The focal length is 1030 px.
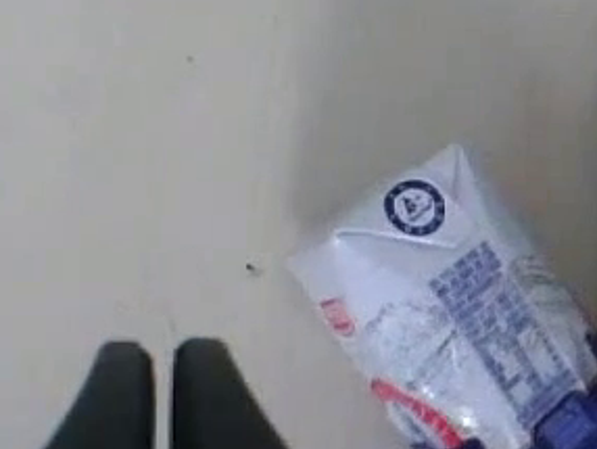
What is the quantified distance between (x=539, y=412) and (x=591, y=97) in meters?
0.11

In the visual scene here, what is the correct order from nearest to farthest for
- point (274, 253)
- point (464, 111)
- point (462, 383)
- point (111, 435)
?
1. point (111, 435)
2. point (462, 383)
3. point (274, 253)
4. point (464, 111)

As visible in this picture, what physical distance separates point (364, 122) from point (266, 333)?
6.9cm

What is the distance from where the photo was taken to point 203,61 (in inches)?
11.80

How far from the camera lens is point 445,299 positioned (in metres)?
0.25

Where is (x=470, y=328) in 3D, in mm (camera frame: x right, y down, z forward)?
(40, 24, 254)

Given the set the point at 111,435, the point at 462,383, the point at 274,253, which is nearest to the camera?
the point at 111,435

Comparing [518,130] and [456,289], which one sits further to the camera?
[518,130]

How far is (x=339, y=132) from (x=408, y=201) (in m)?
0.05

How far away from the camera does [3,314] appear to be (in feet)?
0.90

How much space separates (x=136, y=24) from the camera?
0.30 metres

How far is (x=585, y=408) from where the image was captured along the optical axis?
260mm

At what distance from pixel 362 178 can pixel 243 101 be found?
4.1cm

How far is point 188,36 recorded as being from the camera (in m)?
0.30

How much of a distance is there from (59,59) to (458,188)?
118 mm

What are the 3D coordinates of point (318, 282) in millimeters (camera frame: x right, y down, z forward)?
(5, 15, 274)

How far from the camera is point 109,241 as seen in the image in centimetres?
28.4

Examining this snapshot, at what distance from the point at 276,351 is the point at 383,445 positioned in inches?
1.48

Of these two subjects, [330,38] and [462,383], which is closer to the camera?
[462,383]

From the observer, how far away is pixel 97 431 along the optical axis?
3.69 inches

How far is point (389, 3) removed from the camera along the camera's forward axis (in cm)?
31.7

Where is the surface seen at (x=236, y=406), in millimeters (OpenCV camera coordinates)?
(-6, 17, 101)

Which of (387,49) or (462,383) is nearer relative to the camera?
(462,383)
